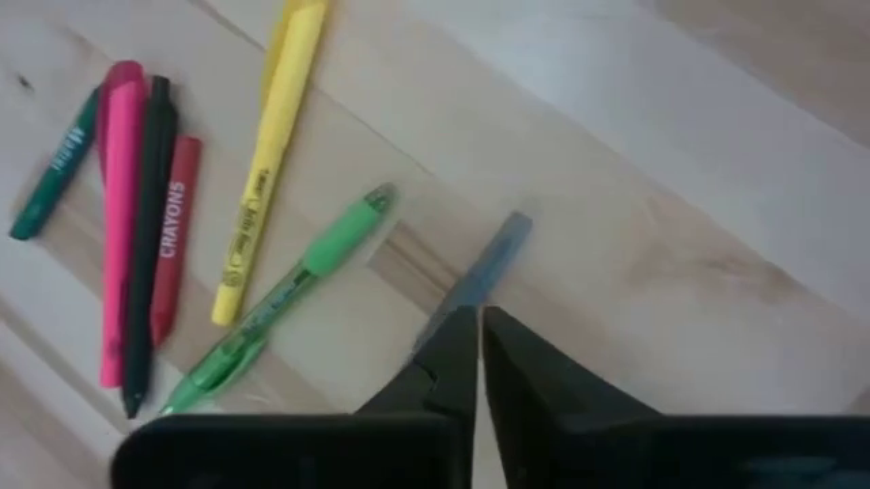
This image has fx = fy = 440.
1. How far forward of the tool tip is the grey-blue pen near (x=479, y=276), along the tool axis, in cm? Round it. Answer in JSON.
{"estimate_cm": 5}
